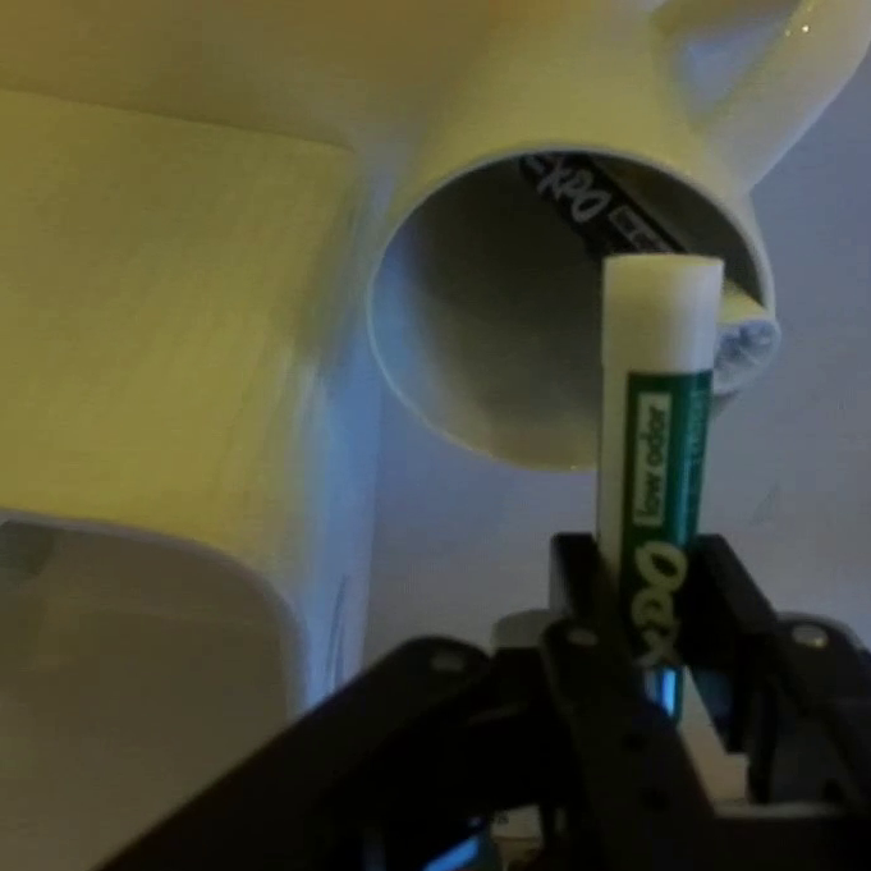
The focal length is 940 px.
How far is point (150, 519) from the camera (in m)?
0.171
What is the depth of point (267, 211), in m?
0.252
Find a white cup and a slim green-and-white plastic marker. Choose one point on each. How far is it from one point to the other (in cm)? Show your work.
White cup: at (482, 292), depth: about 24.6 cm
Slim green-and-white plastic marker: at (664, 289), depth: about 14.4 cm
Gap in the image plane: about 3.3 cm
Depth gap = 24.6 - 14.4 = 10.2 cm
Distance = sqrt(gap in the image plane^2 + depth gap^2) = sqrt(3.3^2 + 10.2^2) = 10.7 cm
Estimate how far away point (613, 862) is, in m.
0.078
